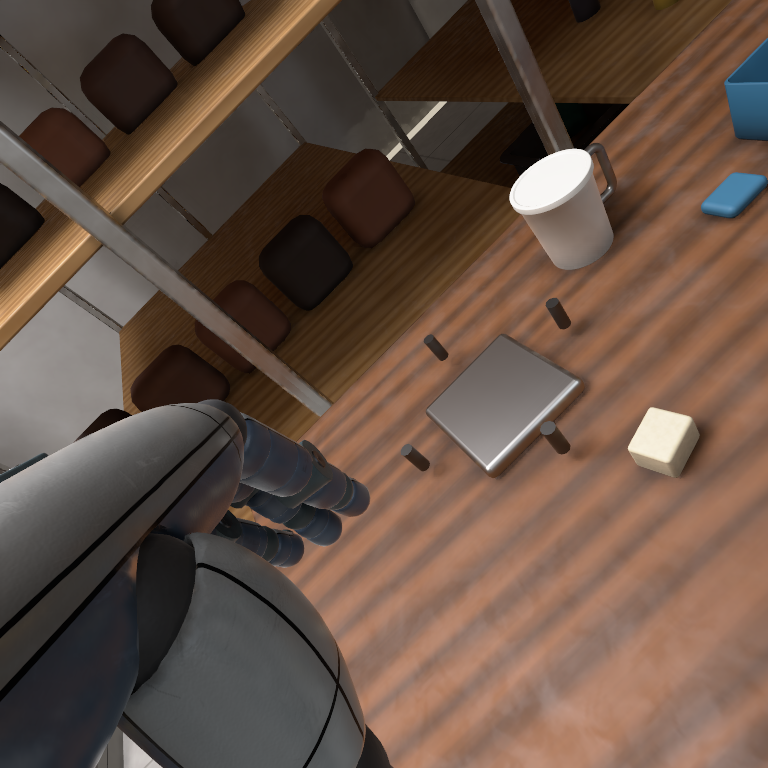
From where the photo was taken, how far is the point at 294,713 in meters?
0.076

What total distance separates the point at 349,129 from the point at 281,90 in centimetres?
47.2

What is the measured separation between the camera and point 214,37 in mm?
1321

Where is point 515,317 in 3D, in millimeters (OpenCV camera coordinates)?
(181, -91, 726)

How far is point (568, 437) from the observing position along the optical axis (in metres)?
0.571

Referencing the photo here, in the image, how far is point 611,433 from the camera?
0.544m

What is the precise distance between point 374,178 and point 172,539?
1.424 m

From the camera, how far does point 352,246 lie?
1577 mm

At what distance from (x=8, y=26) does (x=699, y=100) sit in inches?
122.14

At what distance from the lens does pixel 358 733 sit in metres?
0.086

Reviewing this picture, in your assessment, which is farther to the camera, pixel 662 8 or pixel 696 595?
pixel 662 8

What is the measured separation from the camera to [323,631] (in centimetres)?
8.6

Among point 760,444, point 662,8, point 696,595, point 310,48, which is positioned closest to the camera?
point 696,595

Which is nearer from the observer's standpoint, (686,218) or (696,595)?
(696,595)

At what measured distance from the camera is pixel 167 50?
9.155ft

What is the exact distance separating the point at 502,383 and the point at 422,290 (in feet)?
2.047

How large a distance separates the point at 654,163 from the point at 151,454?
0.834 metres

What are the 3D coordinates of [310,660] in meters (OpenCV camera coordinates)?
(-0.011, 0.042, 0.080)

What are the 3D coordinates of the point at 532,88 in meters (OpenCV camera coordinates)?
(0.244, -0.485, 0.868)

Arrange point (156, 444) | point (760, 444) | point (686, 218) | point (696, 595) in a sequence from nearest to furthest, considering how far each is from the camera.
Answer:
point (156, 444) < point (696, 595) < point (760, 444) < point (686, 218)

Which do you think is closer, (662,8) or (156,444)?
(156,444)

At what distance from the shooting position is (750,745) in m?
0.356
